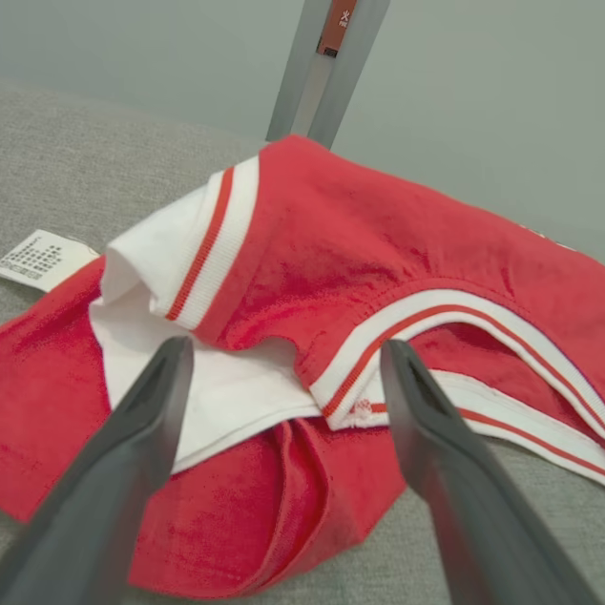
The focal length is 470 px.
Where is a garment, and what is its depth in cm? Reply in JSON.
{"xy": [424, 287], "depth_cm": 18.9}
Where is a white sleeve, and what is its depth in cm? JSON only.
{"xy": [223, 382], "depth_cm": 15.3}
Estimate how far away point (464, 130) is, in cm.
69.1
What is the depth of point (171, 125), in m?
0.333
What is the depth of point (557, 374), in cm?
21.1
